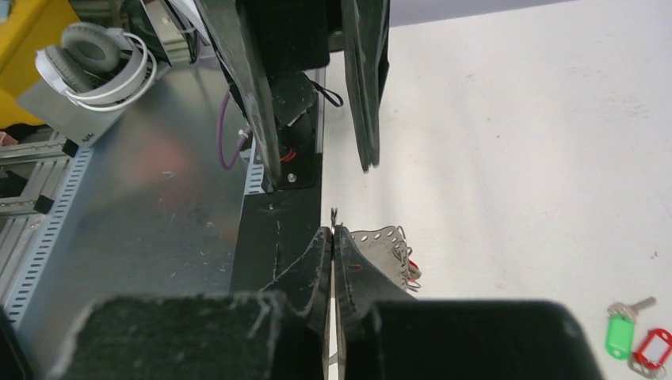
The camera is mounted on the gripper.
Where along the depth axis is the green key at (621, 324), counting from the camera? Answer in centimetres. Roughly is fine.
37 centimetres

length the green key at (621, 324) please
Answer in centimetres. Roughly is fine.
5 centimetres

